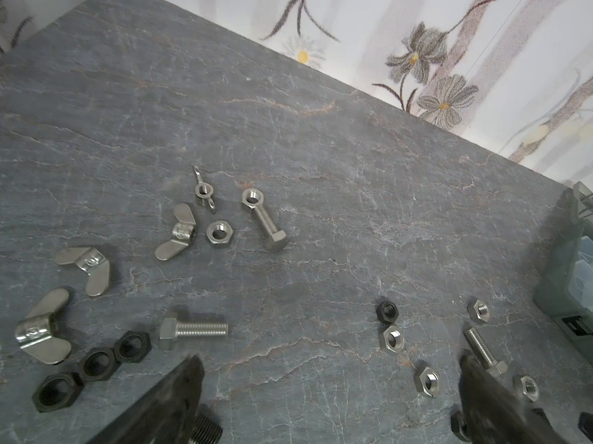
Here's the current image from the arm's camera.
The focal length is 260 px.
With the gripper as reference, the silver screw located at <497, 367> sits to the right.
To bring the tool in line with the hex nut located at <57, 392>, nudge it left.
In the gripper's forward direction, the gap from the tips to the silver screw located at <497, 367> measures 14 cm.
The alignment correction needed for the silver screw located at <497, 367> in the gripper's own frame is 20 cm to the right and 19 cm down.
